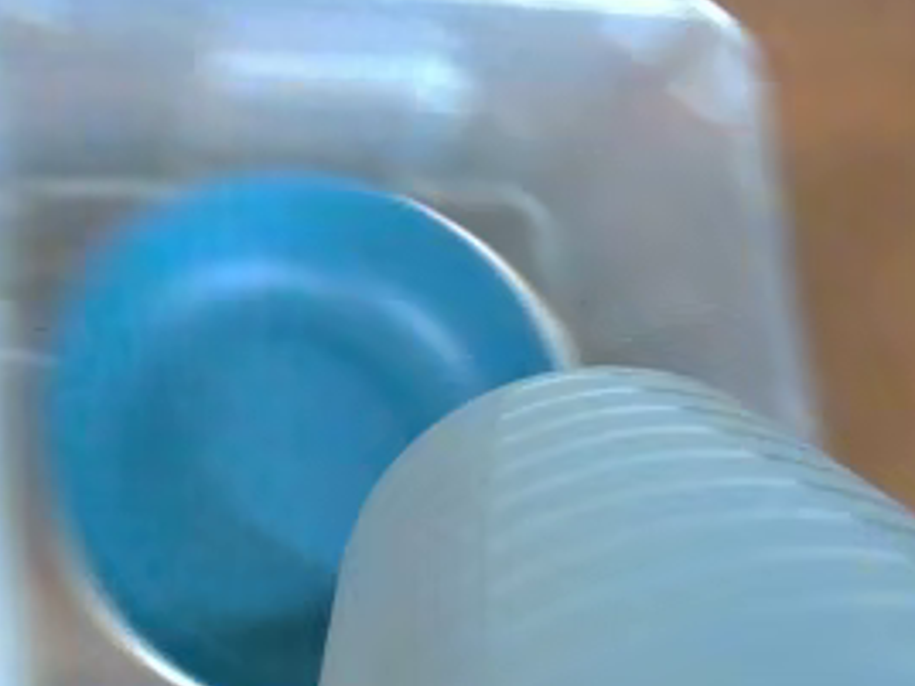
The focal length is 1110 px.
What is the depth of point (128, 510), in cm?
42.0
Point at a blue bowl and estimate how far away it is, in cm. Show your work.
Location: (291, 319)
Endpoints: (114, 607), (402, 201)
Apparent size = sqrt((402 - 114)**2 + (607 - 201)**2) = 498 px
Actual size ~ 18.4 cm
Depth = focal length * actual size / apparent size = 1110 * 18.4 / 498 = 41.0 cm
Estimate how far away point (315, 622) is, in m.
0.424
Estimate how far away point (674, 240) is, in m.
0.429
